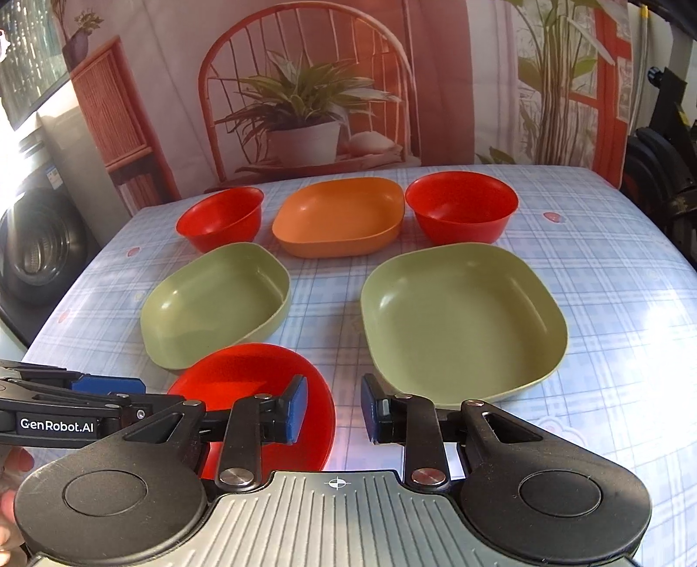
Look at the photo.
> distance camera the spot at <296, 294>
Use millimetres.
314
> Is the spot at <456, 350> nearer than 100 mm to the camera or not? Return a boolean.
false
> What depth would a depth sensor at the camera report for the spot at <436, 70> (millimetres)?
448
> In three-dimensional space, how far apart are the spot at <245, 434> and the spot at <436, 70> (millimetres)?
618
